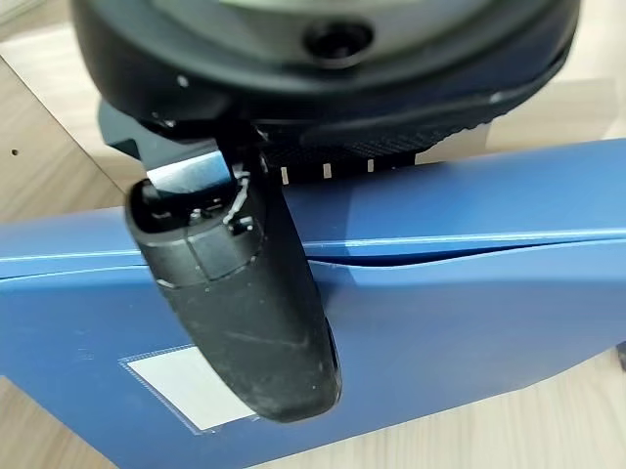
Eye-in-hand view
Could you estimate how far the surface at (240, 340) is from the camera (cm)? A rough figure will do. 7cm.
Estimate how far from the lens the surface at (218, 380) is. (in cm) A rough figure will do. 14cm.
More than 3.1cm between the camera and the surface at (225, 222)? Yes.
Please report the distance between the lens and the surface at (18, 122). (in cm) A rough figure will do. 28cm.
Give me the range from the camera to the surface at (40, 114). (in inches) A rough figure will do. 12in.
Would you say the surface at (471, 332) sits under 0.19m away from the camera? Yes.
